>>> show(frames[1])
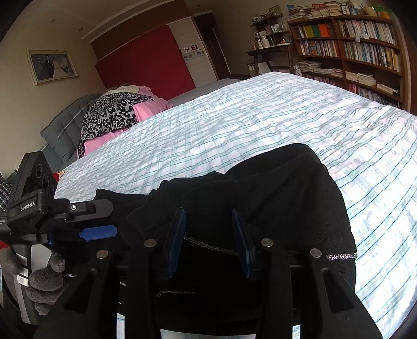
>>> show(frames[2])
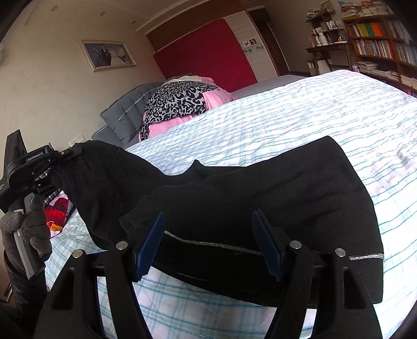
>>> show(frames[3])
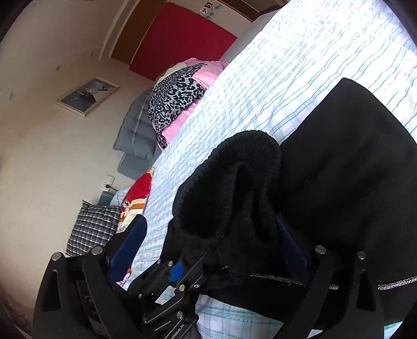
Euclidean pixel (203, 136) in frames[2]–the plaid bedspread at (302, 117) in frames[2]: 35 centimeters
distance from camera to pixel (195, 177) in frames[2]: 31 centimeters
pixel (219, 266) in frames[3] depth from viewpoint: 13 centimeters
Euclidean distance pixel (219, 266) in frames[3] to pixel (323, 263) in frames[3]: 10 centimeters
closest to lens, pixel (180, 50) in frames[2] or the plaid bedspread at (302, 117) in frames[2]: The plaid bedspread at (302, 117) in frames[2]
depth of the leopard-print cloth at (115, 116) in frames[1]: 98 centimeters
